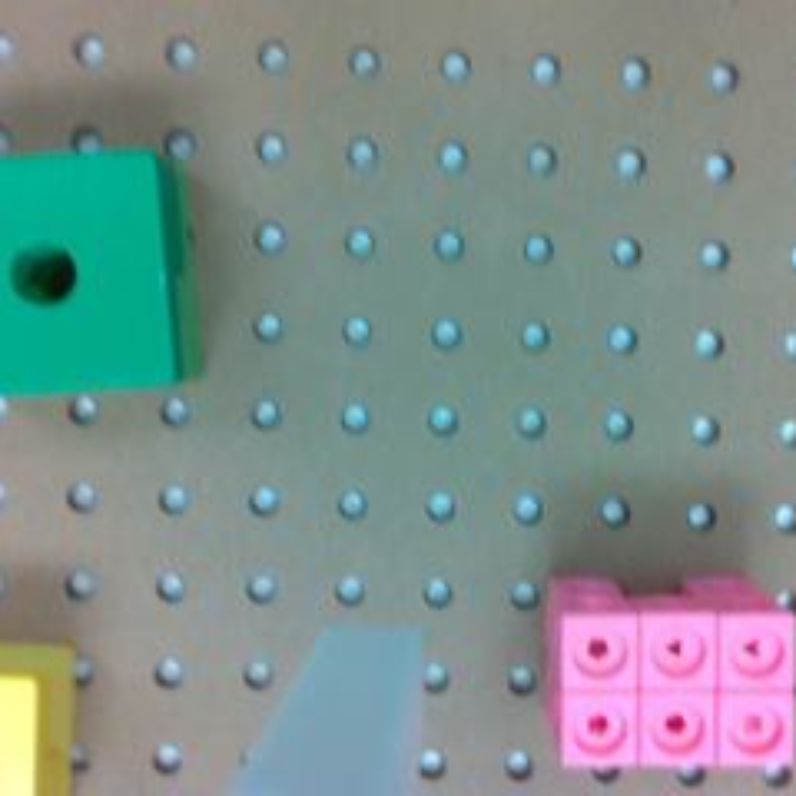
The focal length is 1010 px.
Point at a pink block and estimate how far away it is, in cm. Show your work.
Pixel: (757, 721)
Opposite edges: (721, 729), (794, 729)
Size in the image = 794 - 721 = 73 px
Actual size ≈ 1.9 cm
Depth = focal length · actual size / size in the image = 1010 · 1.9 / 73 = 26.3 cm
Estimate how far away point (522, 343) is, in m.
0.292
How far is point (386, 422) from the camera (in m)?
0.291
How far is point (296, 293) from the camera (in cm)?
28.9
